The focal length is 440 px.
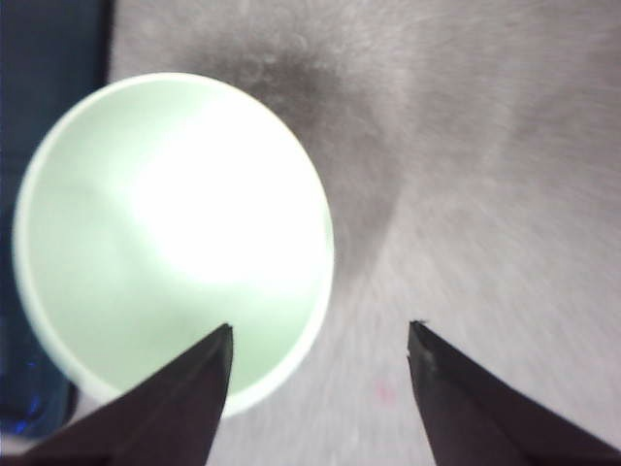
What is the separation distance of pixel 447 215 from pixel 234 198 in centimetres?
10.8

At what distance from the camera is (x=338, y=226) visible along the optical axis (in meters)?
0.219

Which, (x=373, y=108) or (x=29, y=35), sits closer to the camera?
(x=373, y=108)

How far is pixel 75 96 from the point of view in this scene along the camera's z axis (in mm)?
236

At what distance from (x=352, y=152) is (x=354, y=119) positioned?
16 mm

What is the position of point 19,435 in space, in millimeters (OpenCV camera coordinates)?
(-172, 117, 252)

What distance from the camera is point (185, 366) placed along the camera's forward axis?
0.319 feet

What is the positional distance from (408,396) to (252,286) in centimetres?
9.5

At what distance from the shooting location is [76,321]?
0.201m

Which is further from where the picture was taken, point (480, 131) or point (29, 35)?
point (29, 35)

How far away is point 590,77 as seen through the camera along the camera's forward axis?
194 millimetres

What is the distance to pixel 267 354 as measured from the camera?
0.186 m

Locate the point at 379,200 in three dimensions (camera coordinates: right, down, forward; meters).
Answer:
(0.030, -0.015, 0.215)

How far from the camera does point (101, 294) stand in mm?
216

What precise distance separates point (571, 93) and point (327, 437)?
20.2 centimetres

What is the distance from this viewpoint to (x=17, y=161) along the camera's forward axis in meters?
0.247

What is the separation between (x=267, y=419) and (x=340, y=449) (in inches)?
1.61

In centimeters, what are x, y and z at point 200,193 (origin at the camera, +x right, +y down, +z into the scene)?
(-6.3, -2.0, 23.2)

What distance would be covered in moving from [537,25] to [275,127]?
0.128 metres

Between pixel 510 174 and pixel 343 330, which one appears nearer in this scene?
pixel 510 174

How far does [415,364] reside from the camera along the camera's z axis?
4.41 inches

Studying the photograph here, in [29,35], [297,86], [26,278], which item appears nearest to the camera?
[26,278]

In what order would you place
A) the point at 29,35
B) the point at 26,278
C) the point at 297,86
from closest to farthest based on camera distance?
the point at 26,278 → the point at 297,86 → the point at 29,35
